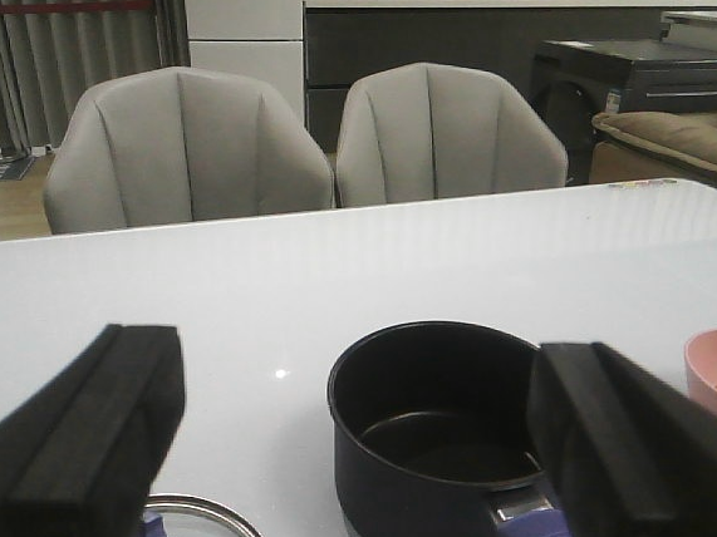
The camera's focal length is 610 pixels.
sensor-to-point at (231, 301) distance - 27.5 inches
farther-by the point at (691, 146) vs the point at (516, 236) - 30.2 inches
the point at (690, 65) camera distance - 76.1 inches
